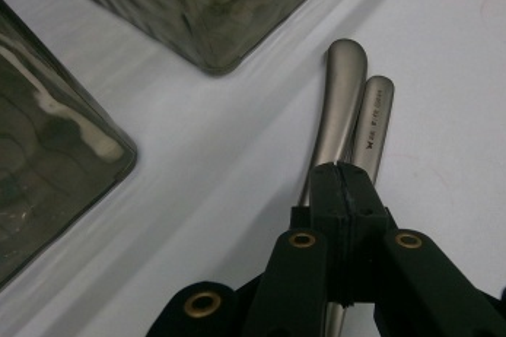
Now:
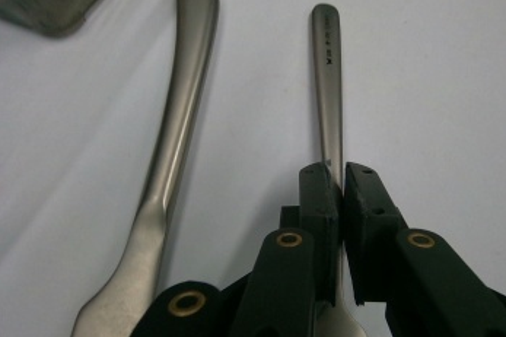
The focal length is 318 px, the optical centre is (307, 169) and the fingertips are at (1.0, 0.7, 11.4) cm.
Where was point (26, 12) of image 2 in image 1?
[198, 52]
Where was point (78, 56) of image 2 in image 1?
[227, 95]
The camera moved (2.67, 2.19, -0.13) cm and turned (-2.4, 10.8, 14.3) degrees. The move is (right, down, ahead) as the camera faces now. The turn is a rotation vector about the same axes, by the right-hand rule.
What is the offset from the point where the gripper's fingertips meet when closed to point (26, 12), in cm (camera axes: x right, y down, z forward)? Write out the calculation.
In image 1: (198, 52)
Lens distortion: small
Corrected for the turn = (198, 52) rotated by (2.4, -10.8, -14.3) degrees = (92, 67)
Disparity in x = 92 - 26 = 66 px
Pixels from centre = 92 - 307 = -215 px
Depth = (focal length · move right - pixels from centre · move ahead) / disparity = (318 · 2.67 - (-215) · (-0.13)) / 66 = (849.06 - 27.95) / 66 = 821.11 / 66 = 12.4 cm
Right of the camera = (x - centre x) · depth / focal length = (26 - 307) · 12.4 / 318 = -11.0 cm
Down from the camera = (y - centre y) · depth / focal length = (12 - 169) · 12.4 / 318 = -6.1 cm
From the fingertips = (right, down, depth) - fingertips = (-11.0, -6.1, 12.4) - (1.0, 0.7, 11.4) = (-12.0, -6.8, 1.0) cm
Between the fingers? no
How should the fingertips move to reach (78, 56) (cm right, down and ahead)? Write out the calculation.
In image 1: (227, 95)
Lens distortion: small
Corrected for the turn = (227, 95) rotated by (2.4, -10.8, -14.3) degrees = (139, 107)
Disparity in x = 139 - 78 = 61 px
Pixels from centre = 139 - 307 = -168 px
Depth = (focal length · move right - pixels from centre · move ahead) / disparity = (318 · 2.67 - (-168) · (-0.13)) / 61 = (849.06 - 21.84) / 61 = 827.22 / 61 = 13.6 cm
Right of the camera ≈ -10.0 cm
Down from the camera ≈ -4.9 cm
From the fingertips = (right, down, depth) - fingertips = (-10.0, -4.9, 13.6) - (1.0, 0.7, 11.4) = (-11.0, -5.6, 2.2) cm
Between the fingers? no
